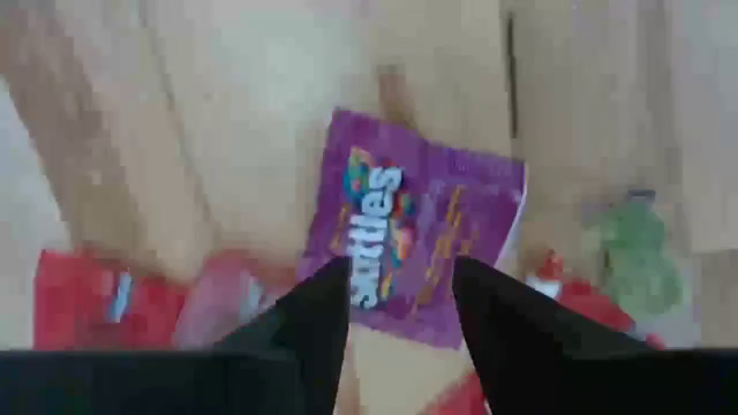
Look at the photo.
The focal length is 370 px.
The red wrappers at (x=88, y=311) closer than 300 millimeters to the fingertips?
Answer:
yes
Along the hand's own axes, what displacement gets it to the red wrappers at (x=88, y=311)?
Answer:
left by 129 millimeters; down by 37 millimeters; forward by 34 millimeters
